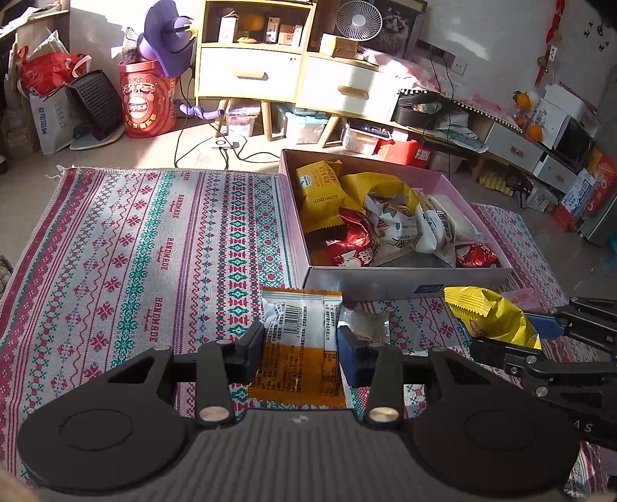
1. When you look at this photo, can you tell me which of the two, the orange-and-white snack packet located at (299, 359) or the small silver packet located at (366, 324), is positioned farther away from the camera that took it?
Farther: the small silver packet
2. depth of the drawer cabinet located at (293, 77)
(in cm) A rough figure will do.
Its depth is about 89 cm.
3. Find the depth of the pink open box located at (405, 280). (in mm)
It's 239 mm away.
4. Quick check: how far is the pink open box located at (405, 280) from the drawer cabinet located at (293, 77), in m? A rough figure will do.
Just about 0.96 m.
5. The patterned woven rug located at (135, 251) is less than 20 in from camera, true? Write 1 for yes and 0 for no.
1
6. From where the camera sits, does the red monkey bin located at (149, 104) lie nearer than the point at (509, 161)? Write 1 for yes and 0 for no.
1
